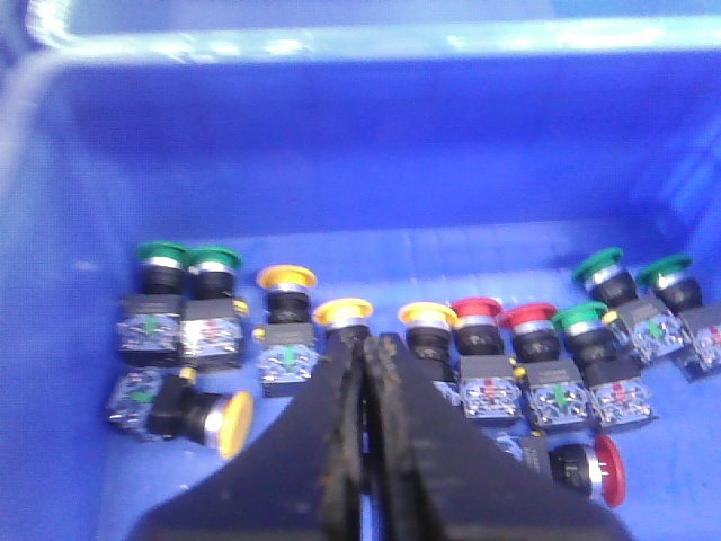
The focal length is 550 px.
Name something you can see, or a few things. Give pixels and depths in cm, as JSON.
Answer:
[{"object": "blue crate", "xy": [337, 158], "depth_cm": 35.1}, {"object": "push-button switches", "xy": [281, 327], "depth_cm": 34.7}]

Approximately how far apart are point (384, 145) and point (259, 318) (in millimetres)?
141

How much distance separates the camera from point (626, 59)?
31.5 cm

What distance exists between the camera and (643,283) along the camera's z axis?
0.39 metres

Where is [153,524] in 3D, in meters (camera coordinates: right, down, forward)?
(-0.020, 0.026, 0.053)

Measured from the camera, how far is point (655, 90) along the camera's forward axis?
33.6 centimetres

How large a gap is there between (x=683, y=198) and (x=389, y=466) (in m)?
0.41

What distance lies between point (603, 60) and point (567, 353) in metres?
0.18

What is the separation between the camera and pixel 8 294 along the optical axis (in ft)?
0.78

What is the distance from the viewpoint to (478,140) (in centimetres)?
35.2

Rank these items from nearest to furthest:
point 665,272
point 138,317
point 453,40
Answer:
1. point 453,40
2. point 138,317
3. point 665,272

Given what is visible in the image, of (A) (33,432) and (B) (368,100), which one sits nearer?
(A) (33,432)

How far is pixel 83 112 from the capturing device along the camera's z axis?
29.9 centimetres

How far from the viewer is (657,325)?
1.180 ft

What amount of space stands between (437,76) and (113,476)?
11.33 inches

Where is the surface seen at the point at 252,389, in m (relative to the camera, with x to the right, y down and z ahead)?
(-0.068, 0.088, 0.348)

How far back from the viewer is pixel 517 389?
0.34m

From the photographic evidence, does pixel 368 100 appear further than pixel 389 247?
No
